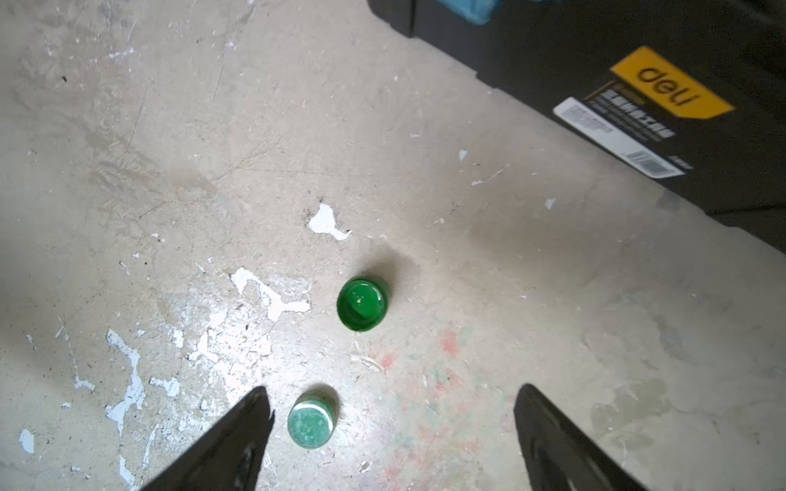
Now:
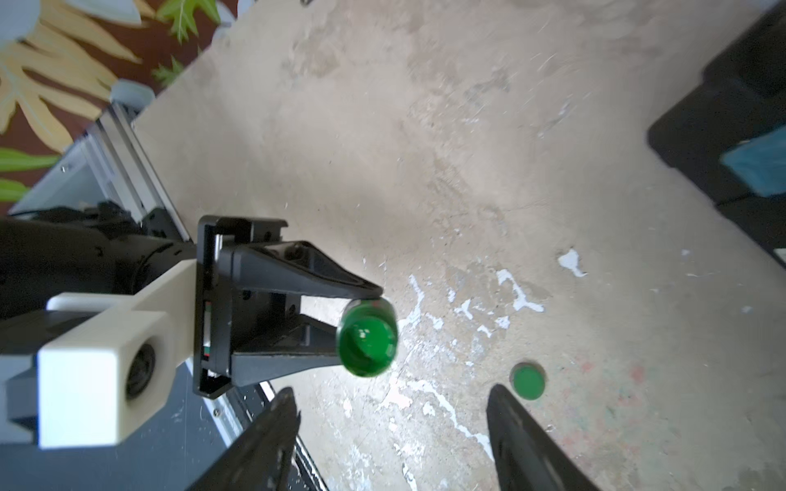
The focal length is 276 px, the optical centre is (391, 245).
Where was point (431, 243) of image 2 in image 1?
[123, 269]
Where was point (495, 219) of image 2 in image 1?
[206, 198]
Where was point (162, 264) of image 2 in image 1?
out of view
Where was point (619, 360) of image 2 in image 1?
[423, 334]
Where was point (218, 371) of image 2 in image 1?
moved
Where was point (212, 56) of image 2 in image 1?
out of view
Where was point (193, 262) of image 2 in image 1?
out of view
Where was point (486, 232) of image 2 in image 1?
[198, 222]
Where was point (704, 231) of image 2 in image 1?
[477, 115]
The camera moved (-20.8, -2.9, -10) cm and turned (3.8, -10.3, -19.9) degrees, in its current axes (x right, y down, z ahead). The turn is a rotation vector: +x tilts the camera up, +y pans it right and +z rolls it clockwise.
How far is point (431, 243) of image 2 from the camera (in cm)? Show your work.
In image 1: (123, 269)
Lens distortion: small
Corrected for the turn = (123, 269) rotated by (-3.8, 10.3, 19.9) degrees = (209, 210)
Disparity in x = 209 − 431 = -222 px
Pixels from centre = 209 − 391 = -182 px
Depth = (focal length × move right − pixels from centre × move ahead) ÷ disparity = (276 × (-20.8) − (-182) × (-10)) ÷ (-222) = (-5740.8 − 1820) ÷ (-222) = -7560.8 ÷ (-222) = 34.1 cm
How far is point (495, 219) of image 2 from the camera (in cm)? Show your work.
In image 1: (206, 198)
Lens distortion: small
Corrected for the turn = (206, 198) rotated by (-3.8, 10.3, 19.9) degrees = (292, 174)
Disparity in x = 292 − 495 = -203 px
Pixels from centre = 292 − 391 = -99 px
Depth = (focal length × move right − pixels from centre × move ahead) ÷ disparity = (276 × (-20.8) − (-99) × (-10)) ÷ (-203) = (-5740.8 − 990) ÷ (-203) = -6730.8 ÷ (-203) = 33.2 cm
